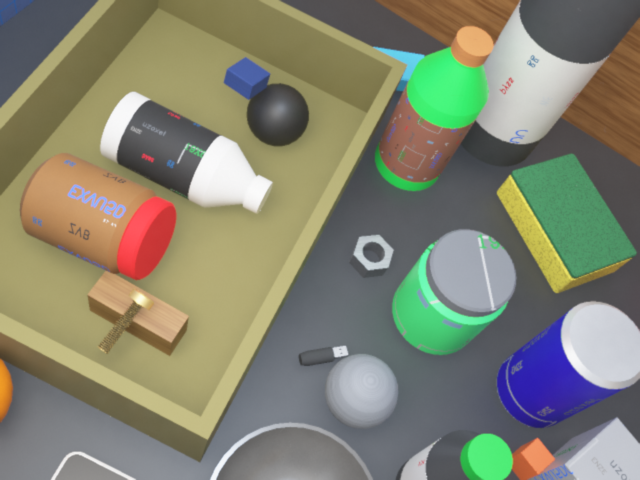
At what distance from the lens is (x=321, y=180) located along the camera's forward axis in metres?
0.694

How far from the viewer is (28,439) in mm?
542

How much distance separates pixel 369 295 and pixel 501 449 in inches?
8.03

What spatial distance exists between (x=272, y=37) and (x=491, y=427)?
0.405m

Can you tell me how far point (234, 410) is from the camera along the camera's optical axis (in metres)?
0.582

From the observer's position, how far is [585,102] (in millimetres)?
966

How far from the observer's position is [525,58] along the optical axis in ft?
2.074

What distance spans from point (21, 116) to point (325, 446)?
1.138ft

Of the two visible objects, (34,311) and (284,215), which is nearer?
(34,311)

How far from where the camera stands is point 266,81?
25.95 inches

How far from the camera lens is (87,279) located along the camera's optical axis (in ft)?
1.979

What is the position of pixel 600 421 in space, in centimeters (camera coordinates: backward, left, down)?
(-64.3, -24.0, 15.5)

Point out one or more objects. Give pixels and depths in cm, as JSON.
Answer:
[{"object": "ball", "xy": [361, 391], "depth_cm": 55.3}]

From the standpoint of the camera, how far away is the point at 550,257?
26.87 inches

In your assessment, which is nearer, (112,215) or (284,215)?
(112,215)

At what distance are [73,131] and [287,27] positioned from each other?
0.215 meters

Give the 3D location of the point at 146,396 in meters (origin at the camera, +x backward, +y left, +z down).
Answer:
(-0.499, 0.115, 0.104)

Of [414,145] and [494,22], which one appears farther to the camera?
[494,22]
